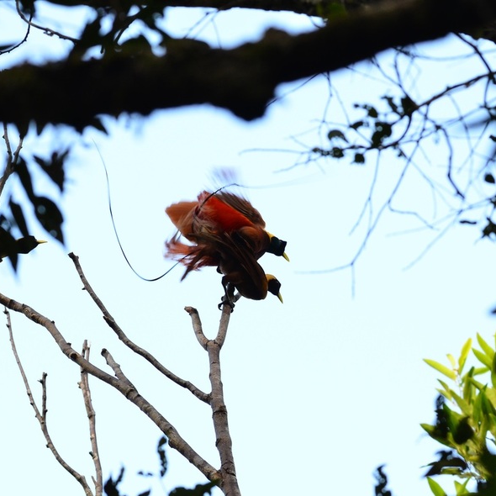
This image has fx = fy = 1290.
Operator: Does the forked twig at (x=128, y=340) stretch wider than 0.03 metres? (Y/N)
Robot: N
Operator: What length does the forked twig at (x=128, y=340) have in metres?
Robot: 0.40
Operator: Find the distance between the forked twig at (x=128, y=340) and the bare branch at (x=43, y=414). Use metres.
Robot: 0.26
